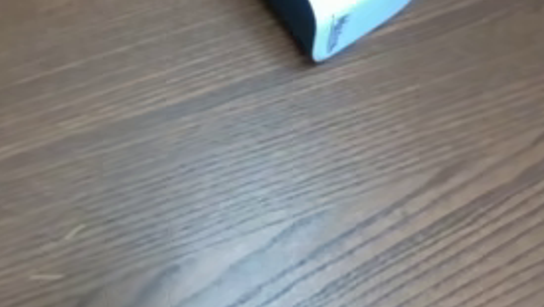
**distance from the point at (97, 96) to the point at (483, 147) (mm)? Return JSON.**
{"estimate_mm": 242}

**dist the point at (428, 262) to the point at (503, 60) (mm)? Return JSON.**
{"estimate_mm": 148}

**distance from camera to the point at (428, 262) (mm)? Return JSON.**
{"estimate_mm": 384}

